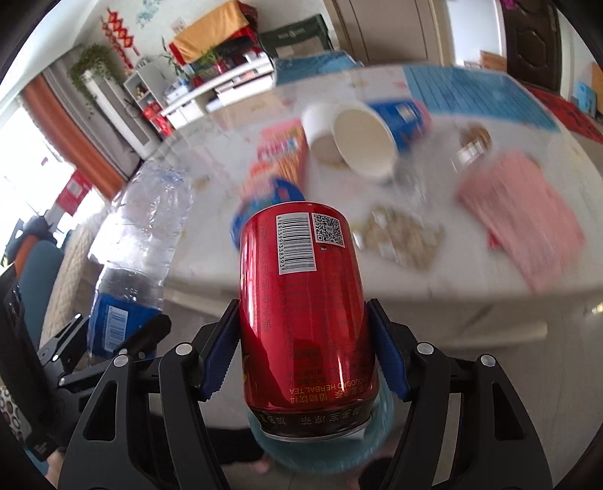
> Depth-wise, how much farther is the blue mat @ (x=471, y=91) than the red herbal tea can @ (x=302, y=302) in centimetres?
23.7
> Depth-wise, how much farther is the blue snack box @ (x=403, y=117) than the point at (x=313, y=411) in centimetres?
14.8
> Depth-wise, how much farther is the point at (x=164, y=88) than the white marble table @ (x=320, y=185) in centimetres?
155.8
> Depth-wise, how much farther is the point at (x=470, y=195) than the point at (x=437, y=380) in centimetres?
14.1
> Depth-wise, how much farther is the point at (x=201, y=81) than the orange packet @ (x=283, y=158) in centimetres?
142.1
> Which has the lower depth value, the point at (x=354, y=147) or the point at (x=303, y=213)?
point at (x=303, y=213)
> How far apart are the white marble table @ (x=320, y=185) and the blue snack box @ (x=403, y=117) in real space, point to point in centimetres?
13.8
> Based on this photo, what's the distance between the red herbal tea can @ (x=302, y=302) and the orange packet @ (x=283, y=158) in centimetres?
27.3
